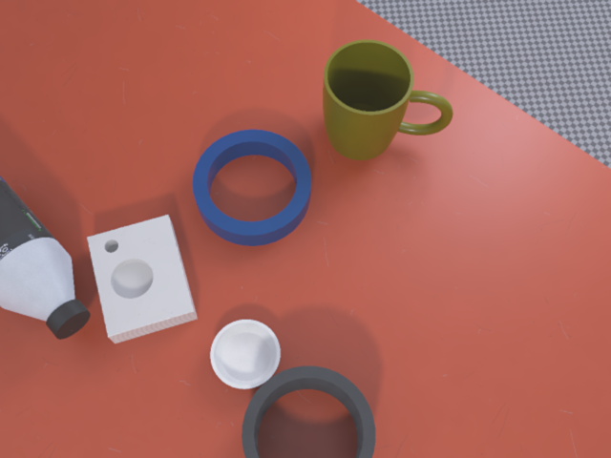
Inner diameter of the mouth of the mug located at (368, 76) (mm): 67
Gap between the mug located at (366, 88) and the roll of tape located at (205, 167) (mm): 30
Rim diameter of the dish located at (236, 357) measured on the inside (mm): 49
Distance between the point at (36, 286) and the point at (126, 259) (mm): 72
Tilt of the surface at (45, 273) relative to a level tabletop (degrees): 37
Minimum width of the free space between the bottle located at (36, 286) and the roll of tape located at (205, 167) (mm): 109
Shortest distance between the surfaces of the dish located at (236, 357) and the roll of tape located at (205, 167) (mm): 68
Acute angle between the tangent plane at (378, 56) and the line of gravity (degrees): 1
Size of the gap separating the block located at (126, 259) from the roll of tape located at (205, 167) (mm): 25
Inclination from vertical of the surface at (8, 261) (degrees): 81
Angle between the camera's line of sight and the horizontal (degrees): 67
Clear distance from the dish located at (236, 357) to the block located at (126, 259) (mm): 24
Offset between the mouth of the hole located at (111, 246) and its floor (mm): 11
